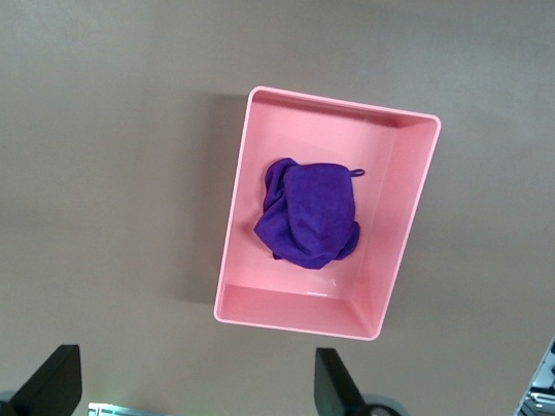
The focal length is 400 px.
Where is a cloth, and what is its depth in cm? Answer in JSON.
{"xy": [313, 214], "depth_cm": 58.3}
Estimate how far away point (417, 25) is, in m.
0.55
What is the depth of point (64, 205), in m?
0.61
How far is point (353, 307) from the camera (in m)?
0.64
